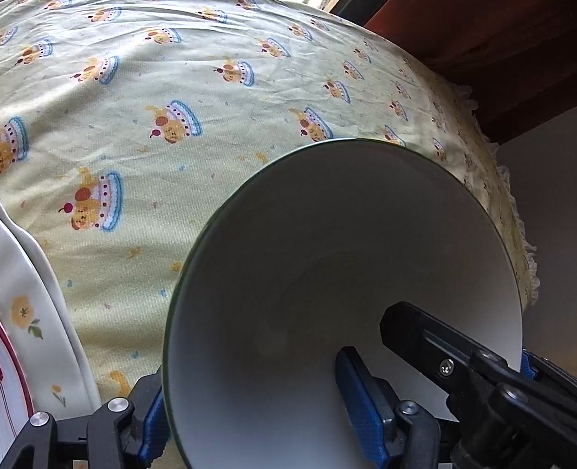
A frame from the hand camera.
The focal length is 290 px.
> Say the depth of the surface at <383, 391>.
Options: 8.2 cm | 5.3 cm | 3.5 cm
8.2 cm
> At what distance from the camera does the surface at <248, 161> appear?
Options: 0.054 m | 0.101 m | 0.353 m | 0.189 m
0.189 m
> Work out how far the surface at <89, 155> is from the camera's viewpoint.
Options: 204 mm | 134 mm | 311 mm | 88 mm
134 mm
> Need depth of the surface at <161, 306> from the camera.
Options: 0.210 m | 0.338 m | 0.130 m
0.130 m
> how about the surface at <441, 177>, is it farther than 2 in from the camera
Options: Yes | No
Yes
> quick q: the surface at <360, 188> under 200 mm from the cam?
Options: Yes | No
Yes
